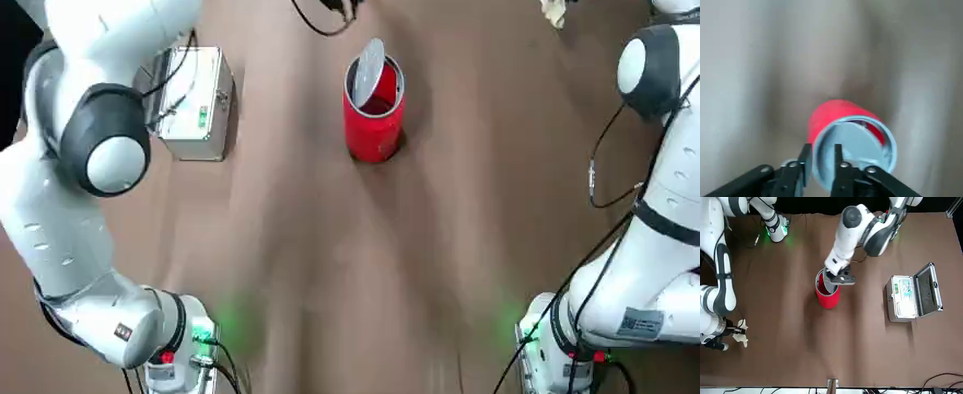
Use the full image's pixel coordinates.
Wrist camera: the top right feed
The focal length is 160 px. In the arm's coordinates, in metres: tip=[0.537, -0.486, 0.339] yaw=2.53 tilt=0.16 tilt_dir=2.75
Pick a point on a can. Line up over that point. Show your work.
Can: at (836, 114)
Where the gripper would land: (814, 107)
Error right in the picture ≈ 0.041 m
Error up in the picture ≈ 0.006 m (as if seen from straight overhead; perspective puts the point's pixel below the landing spot)
Picture right, in the arm's axes = (cos(yaw), sin(yaw)) = (cos(2.53), sin(2.53)) = (-0.819, 0.574)
Picture up, in the arm's axes = (-sin(yaw), cos(yaw)) = (-0.574, -0.819)
Move = error right * picture right + error up * picture up = 0.041 * (-0.819, 0.574) + 0.006 * (-0.574, -0.819) = (-0.037, 0.019) m
New position = tip + move = (0.537, -0.486) + (-0.037, 0.019) = (0.500, -0.467) m
Length of the move = sqrt((-0.037)^2 + 0.019^2) = 0.042 m
Lined up before moving (within 0.02 m)? 0.042 >= 0.02, so no
